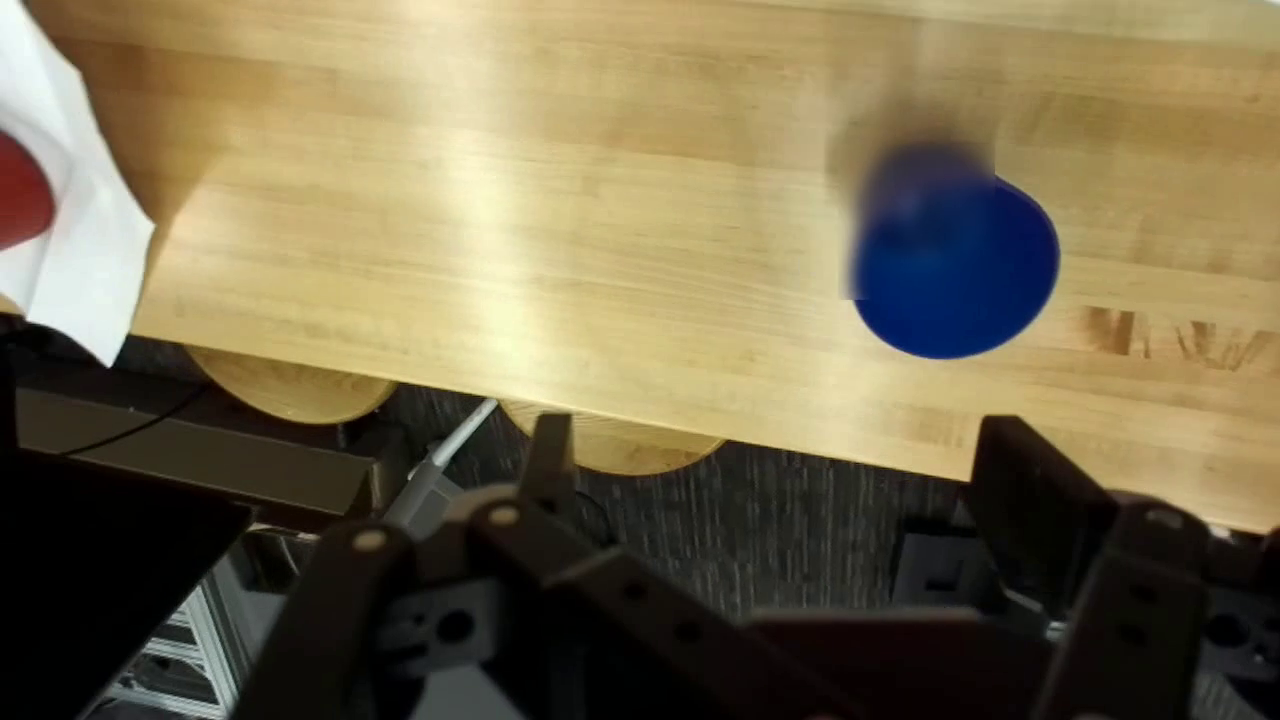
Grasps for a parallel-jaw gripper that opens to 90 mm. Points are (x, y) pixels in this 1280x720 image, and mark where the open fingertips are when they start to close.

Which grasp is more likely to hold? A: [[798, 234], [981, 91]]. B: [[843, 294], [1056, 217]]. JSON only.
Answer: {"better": "B", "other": "misses"}

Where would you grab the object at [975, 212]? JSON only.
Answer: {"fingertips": [[846, 299], [1053, 208]]}

